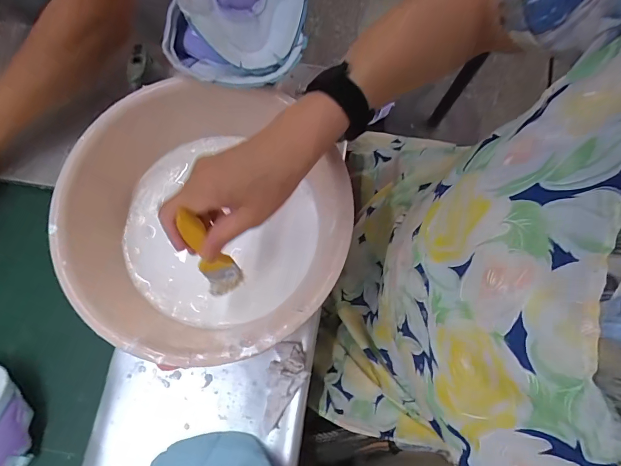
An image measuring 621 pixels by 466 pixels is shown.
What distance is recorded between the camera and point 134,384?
47.9 cm

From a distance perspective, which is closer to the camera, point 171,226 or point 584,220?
point 584,220

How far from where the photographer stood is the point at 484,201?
0.874ft

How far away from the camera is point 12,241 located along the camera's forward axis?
21.37 inches

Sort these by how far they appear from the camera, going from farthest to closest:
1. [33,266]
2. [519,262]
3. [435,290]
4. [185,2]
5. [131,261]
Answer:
[33,266] → [131,261] → [185,2] → [435,290] → [519,262]

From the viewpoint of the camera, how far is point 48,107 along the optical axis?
54.0 centimetres

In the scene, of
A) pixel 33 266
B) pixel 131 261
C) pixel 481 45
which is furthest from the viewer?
pixel 33 266

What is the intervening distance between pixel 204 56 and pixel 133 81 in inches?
5.43

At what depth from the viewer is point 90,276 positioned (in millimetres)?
406

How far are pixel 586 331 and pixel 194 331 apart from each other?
37.1 centimetres

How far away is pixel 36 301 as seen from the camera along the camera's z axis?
518mm

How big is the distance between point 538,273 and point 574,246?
24mm

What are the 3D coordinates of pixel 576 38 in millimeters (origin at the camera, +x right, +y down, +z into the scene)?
(174, -128, 252)

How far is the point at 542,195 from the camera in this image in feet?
0.759

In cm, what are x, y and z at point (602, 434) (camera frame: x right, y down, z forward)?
(14.0, 9.7, 18.3)

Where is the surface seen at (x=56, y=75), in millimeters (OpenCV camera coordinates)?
(-349, -216, 522)

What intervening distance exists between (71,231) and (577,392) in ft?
1.475

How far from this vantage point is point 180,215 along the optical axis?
304 mm

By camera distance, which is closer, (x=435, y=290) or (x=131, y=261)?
(x=435, y=290)

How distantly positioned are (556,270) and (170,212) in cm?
26.9

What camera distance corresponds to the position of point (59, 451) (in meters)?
0.481

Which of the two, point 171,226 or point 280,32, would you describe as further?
point 280,32

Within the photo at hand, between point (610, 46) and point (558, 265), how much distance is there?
0.441 ft
